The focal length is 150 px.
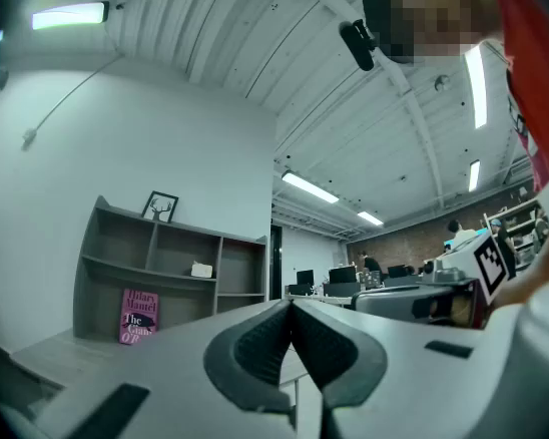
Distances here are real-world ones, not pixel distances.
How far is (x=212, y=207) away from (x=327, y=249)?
4494mm

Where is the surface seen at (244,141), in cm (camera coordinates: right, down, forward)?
(-26.1, -67.1, 121.6)

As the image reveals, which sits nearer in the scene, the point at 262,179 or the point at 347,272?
the point at 262,179

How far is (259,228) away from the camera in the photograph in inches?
40.40

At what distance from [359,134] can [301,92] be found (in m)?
1.008

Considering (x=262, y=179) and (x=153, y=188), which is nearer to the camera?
(x=153, y=188)

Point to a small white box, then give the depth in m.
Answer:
(200, 271), 0.625 m

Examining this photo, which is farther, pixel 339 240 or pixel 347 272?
pixel 339 240

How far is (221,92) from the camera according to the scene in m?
1.281

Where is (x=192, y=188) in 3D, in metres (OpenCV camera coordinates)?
(-0.500, -0.187, 0.861)

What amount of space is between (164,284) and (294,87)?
2066mm

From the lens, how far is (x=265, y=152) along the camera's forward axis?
4.291 ft

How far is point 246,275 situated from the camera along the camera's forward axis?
2.836ft

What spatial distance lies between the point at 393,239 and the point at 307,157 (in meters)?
3.812

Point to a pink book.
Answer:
[138, 317]

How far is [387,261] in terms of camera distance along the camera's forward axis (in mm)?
3776

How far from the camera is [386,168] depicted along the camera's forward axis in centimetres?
224.5

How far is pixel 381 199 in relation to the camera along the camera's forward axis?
10.161 ft

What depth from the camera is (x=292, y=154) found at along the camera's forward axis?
89.50 inches
